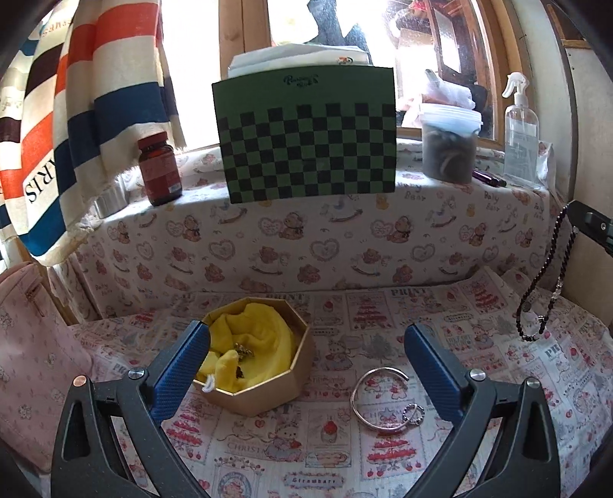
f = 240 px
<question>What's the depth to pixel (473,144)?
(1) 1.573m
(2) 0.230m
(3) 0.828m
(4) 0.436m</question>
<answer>(2) 0.230m</answer>
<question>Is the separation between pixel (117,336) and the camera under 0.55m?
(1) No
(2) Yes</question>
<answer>(2) Yes</answer>
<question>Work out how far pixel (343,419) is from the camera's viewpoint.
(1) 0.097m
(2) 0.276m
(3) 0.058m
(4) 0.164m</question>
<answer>(4) 0.164m</answer>
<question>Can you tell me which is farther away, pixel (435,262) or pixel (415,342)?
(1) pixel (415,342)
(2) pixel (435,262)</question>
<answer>(2) pixel (435,262)</answer>
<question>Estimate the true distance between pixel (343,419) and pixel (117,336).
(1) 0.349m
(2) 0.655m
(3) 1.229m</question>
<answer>(1) 0.349m</answer>
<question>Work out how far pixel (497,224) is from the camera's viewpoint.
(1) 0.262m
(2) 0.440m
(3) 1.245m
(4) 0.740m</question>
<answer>(1) 0.262m</answer>
